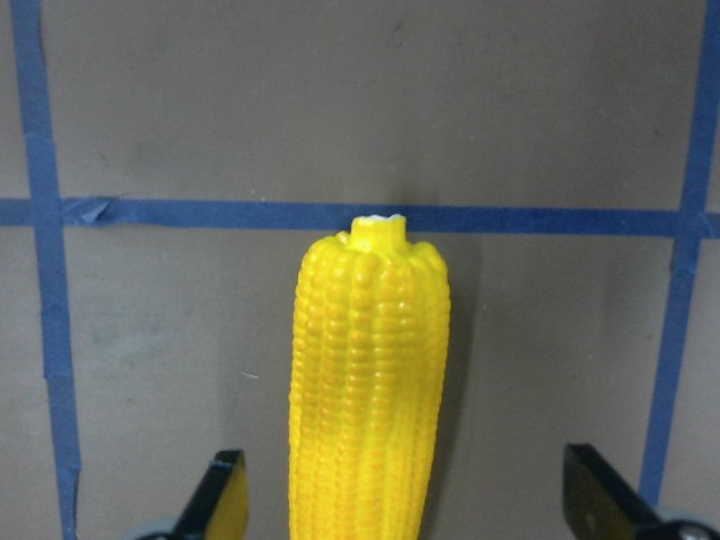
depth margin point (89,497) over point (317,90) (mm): 27
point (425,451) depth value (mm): 172
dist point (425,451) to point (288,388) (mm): 59
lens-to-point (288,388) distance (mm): 201
